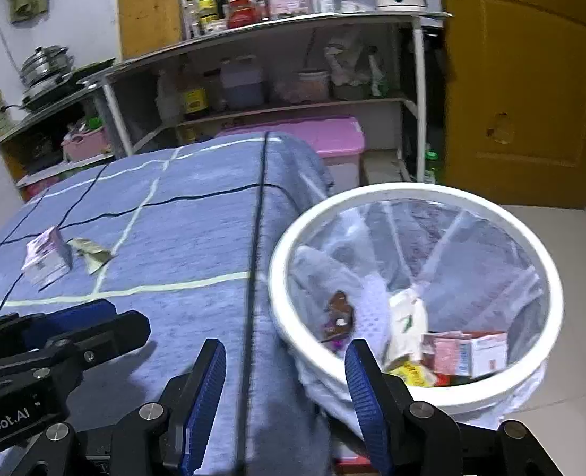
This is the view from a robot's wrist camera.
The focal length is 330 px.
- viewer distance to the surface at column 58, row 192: 0.539m.
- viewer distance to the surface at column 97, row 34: 1.150m.
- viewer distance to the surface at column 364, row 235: 0.342m.
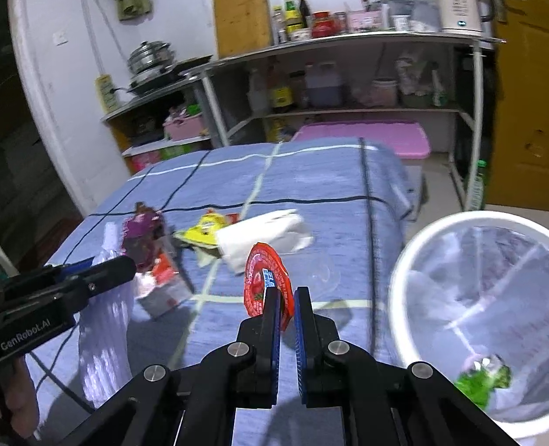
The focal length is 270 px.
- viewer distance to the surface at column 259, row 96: 1.206m.
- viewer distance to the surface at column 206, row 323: 0.227m.
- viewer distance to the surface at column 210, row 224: 0.305m.
